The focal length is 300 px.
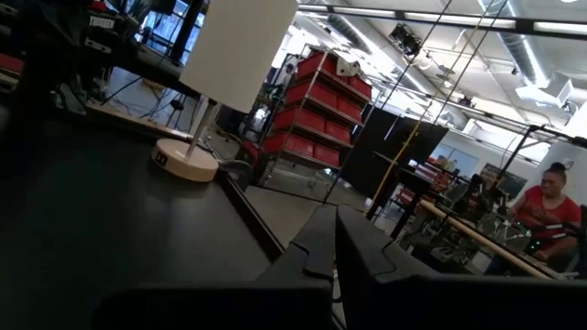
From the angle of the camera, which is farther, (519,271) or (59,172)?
(519,271)

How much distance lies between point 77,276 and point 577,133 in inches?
198.64

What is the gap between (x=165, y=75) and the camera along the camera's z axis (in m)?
0.987

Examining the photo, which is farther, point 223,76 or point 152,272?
point 223,76

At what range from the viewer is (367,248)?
0.071m

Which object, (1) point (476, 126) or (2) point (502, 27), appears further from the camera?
(1) point (476, 126)

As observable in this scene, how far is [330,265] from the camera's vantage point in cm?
6.6

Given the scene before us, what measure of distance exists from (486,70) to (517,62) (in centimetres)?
96.4

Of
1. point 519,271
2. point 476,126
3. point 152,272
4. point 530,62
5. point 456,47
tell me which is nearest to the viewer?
point 152,272

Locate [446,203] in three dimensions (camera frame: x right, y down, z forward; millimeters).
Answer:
(1441, 359, 2791)

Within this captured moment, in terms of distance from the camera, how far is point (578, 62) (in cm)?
299.0

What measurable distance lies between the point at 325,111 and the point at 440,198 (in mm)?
1648

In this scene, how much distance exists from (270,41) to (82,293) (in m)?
0.511

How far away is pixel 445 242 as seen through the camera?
8.413 feet

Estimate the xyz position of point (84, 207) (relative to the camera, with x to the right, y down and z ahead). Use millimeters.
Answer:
(-268, 55, 385)

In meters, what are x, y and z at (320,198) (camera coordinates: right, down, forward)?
(0.368, 0.456, 4.097)

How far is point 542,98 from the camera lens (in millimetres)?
3505

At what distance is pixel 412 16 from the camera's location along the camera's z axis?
2.924 m

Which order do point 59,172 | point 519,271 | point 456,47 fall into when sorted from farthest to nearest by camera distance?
point 456,47 > point 519,271 > point 59,172

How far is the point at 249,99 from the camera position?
2.060 ft

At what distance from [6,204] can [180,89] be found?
31.19 inches

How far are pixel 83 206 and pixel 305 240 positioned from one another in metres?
0.414

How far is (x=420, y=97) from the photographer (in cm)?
480.7
